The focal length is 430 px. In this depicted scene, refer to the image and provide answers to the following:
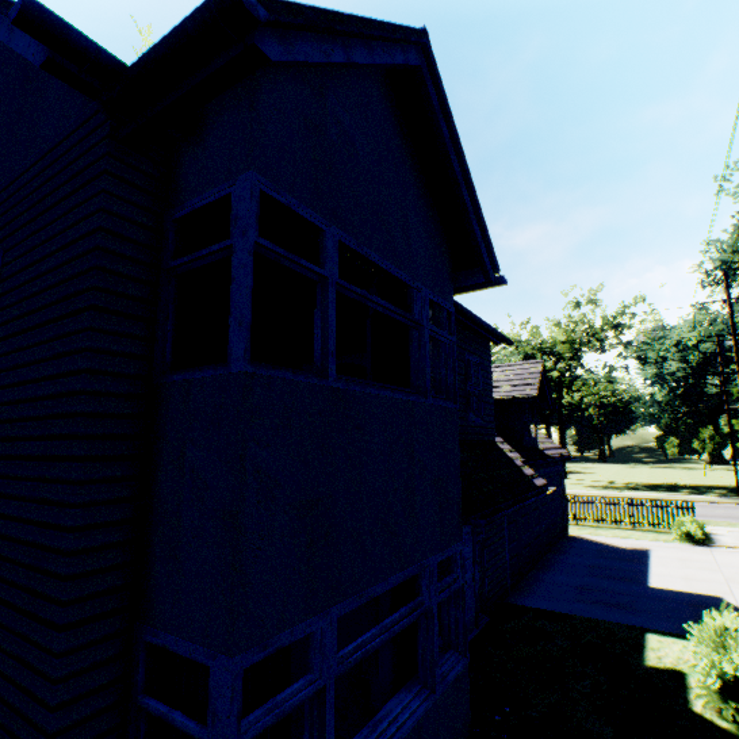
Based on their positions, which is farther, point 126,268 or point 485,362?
point 485,362

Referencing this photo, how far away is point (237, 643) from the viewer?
2.86m

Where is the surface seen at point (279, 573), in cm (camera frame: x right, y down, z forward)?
(-67, 153, 323)

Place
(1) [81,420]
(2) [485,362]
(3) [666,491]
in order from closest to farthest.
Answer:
(1) [81,420], (2) [485,362], (3) [666,491]

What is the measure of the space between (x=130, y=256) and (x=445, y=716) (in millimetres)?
6175

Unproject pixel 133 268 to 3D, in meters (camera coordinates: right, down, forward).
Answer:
(-2.02, -0.86, 3.73)

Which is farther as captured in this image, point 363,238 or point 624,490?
point 624,490

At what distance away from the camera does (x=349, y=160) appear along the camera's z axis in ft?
15.3

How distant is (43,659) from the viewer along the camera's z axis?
3070 mm

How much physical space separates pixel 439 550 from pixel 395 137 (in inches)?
212

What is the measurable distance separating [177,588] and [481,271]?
5.92m

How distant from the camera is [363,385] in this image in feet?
14.8

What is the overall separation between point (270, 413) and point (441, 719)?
15.0 ft

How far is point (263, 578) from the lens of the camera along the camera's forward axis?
3101 mm

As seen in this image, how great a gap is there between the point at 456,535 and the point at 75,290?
5.31m

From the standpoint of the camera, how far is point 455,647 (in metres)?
5.94

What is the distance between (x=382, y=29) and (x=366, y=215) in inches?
67.6

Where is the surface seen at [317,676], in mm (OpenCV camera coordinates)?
(-426, 2514, 3519)

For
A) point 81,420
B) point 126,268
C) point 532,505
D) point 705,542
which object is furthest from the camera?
point 705,542

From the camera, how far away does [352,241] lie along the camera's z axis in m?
4.53

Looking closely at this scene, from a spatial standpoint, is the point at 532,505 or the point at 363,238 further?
the point at 532,505

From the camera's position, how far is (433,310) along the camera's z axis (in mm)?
6873

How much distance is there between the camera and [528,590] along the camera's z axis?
38.3ft
